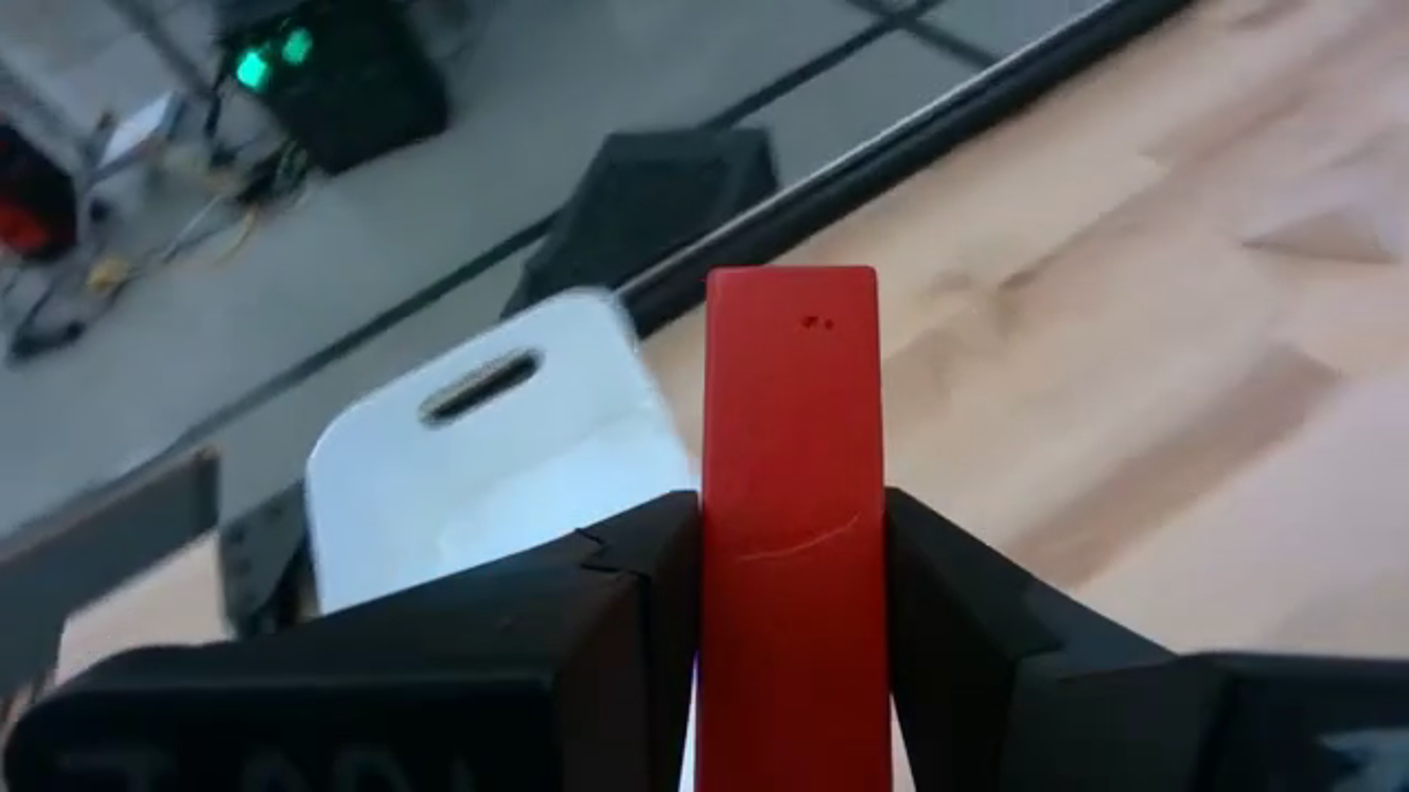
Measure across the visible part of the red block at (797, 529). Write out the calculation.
Actual size ≈ 2.3 cm
Edges: (705, 529), (881, 529)
Apparent size = 881 - 705 = 176 px
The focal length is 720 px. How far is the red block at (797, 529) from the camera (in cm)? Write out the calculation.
Depth = focal length · actual size / apparent size = 720 · 2.3 / 176 = 9.4 cm
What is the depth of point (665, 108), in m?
2.06
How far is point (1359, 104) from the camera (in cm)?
35.8
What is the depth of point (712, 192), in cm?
87.4
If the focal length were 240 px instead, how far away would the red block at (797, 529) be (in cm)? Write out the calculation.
Depth = focal length · actual size / apparent size = 240 · 2.3 / 176 = 3.1 cm
